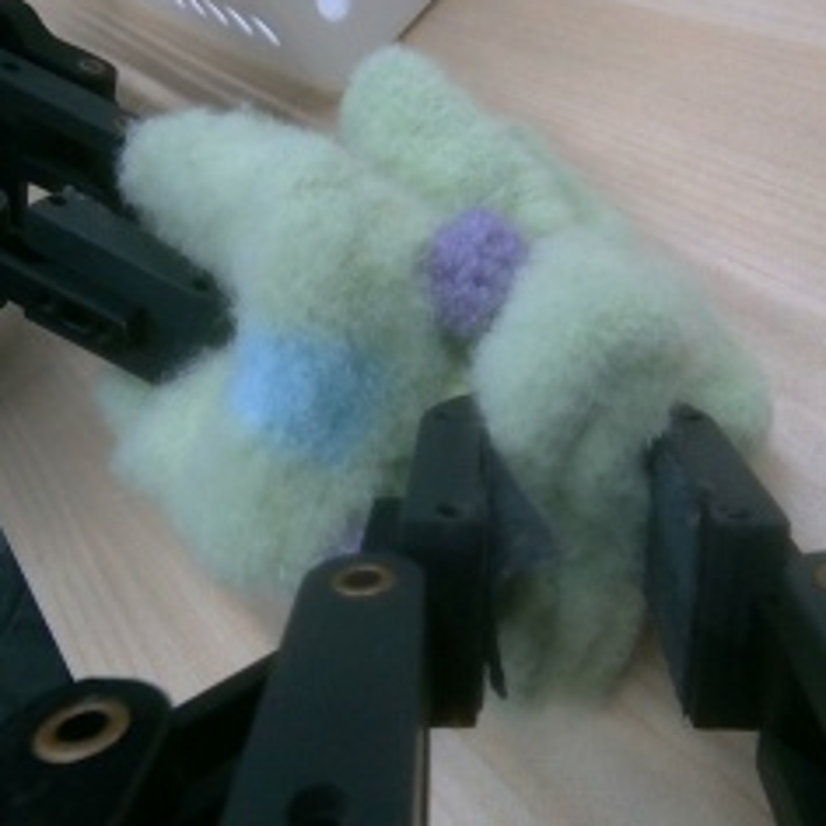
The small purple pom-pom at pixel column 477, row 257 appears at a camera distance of 9.8 cm.
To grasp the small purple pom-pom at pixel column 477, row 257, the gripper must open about 1.1 cm.
